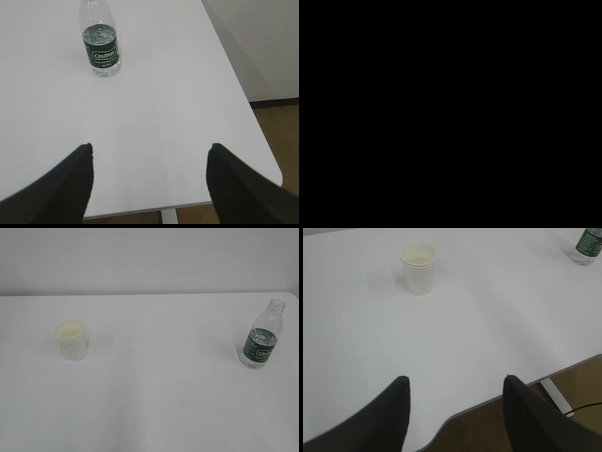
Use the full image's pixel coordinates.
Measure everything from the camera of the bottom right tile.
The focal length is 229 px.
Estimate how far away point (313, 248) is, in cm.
57.1
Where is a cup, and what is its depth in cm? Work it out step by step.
Pixel: (419, 268)
Endpoints: (418, 243), (418, 294)
Size in the image = 294 − 243 = 51 px
True size ≈ 10.5 cm
Depth = focal length × true size / size in the image = 229 × 10.5 / 51 = 47.1 cm
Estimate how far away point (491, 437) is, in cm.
93.7
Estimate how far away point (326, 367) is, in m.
0.384
